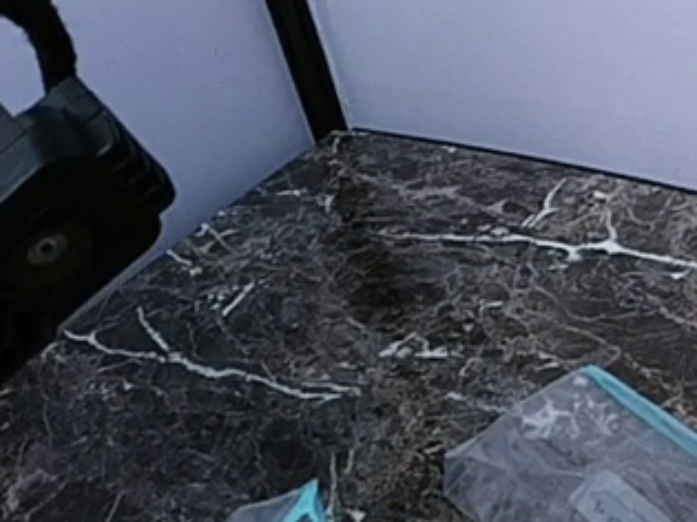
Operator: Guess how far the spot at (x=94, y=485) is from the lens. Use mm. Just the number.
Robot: 443
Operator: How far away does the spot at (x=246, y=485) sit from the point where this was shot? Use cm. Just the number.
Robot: 41.3
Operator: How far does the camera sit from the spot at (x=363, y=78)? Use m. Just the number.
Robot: 0.767
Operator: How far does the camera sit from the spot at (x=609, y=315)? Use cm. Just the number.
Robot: 44.7
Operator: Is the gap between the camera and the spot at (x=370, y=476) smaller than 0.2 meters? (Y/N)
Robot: N
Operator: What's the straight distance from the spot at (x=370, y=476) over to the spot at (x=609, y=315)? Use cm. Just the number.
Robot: 17.8
